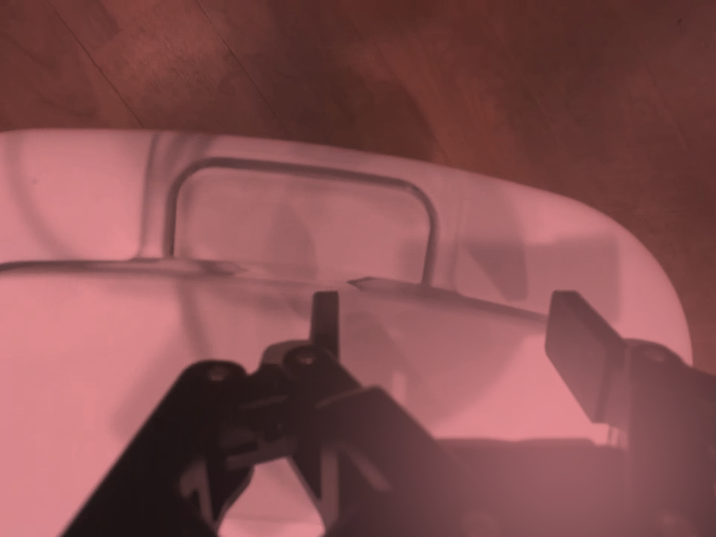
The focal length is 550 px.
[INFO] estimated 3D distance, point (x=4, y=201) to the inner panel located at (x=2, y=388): 60 mm
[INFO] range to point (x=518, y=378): 188 mm
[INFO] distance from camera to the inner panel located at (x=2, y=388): 174 mm
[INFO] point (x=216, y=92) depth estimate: 717 mm
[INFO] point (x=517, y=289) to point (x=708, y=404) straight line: 78 mm
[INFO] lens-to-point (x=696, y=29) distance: 754 mm
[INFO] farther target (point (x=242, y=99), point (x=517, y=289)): point (x=242, y=99)
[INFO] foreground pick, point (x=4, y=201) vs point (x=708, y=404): point (x=708, y=404)
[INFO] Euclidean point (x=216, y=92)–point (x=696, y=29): 654 mm
